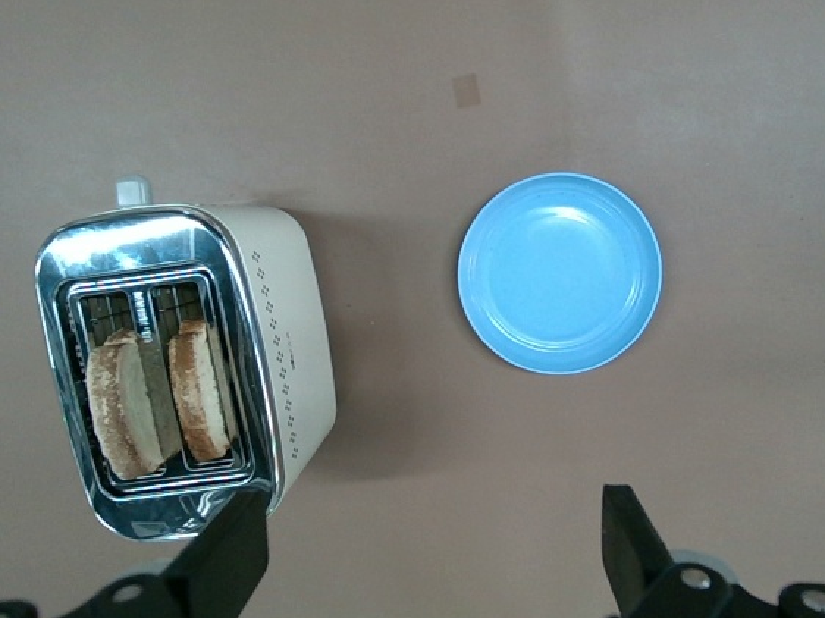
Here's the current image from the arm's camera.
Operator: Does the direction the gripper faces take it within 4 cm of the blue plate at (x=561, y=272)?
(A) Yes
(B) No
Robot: B
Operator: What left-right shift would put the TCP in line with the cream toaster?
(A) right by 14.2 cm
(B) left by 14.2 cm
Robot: B
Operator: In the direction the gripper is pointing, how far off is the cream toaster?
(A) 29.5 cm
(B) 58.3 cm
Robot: A
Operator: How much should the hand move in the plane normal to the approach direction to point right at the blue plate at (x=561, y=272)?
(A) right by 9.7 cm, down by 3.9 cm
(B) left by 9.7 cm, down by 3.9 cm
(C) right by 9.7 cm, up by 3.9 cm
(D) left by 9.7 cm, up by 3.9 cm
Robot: C
